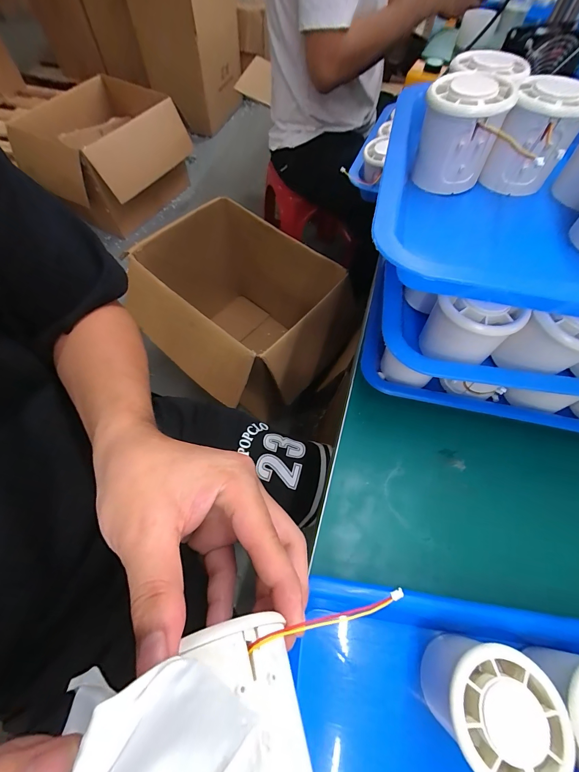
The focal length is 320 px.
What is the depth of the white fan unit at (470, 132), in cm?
24.5
